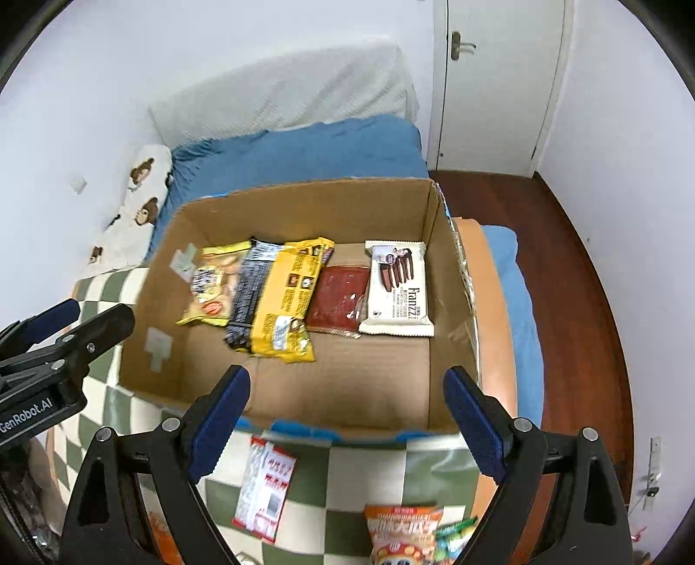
**Question:** Am I right that the spot at pixel [183, 209] is closer to the camera than the spot at pixel [357, 155], or not? Return JSON.
**Answer:** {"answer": true}

**Question:** Along the viewing direction, how far away is the spot at pixel [478, 277] in mm? Return JSON.
**Answer:** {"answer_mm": 312}

**Question:** Need depth of the spot at pixel [530, 200] from the camera. Report lengths in mm. Return JSON.
**Answer:** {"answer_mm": 1501}

**Question:** How far off is the spot at pixel [191, 126] from whoever took this picture in mm? Return JSON.
**Answer:** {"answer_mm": 1216}

**Question:** What distance separates the spot at pixel [206, 237] from the camera in mm? Return JSON.
**Answer:** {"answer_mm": 366}

**Question:** distance from camera to the spot at pixel [409, 171] in mm? Return JSON.
**Answer:** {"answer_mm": 980}

**Question:** How far is the spot at pixel [191, 126] from the spot at pixel [183, 209] in mm? Return JSON.
**Answer:** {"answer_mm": 1482}

**Question:** How far would I have to move to get from the spot at pixel [409, 171] to the spot at pixel [478, 277] in a straight line in mm? Return JSON.
**Answer:** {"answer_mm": 823}

